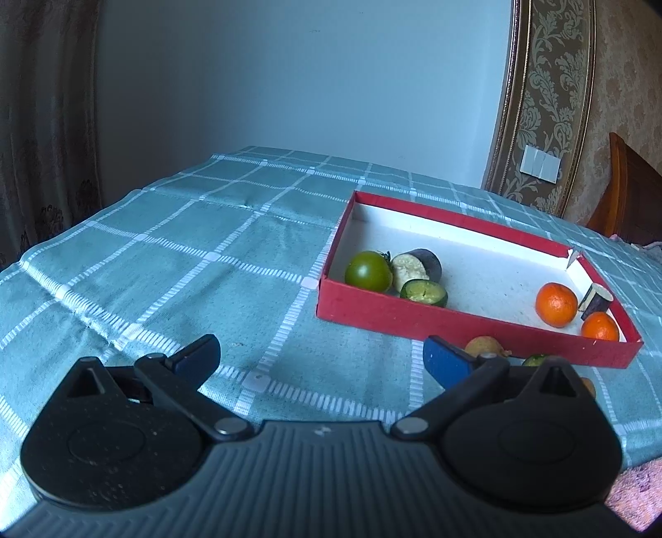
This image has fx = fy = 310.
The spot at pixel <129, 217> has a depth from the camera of 30.5 centimetres.
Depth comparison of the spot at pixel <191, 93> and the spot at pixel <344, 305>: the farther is the spot at pixel <191, 93>.
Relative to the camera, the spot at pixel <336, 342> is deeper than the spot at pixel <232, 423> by 13.0 centimetres.
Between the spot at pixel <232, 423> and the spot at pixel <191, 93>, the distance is 89.6 centimetres.
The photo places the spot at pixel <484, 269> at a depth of 29.2 centimetres.
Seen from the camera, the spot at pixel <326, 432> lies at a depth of 5.9 centimetres.
